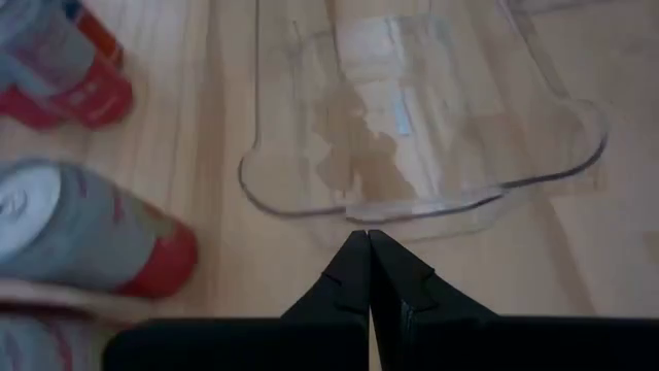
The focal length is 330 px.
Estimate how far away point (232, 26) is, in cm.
36.2
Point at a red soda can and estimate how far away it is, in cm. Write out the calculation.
Position in the image: (65, 73)
Edge pixels: (23, 91), (86, 37)
Size in the image = sqrt((86 - 23)**2 + (91 - 37)**2) = 83 px
Physical size ~ 6.7 cm
Depth = focal length * physical size / size in the image = 330 * 6.7 / 83 = 26.6 cm
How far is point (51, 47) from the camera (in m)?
0.259
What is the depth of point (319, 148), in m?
0.284
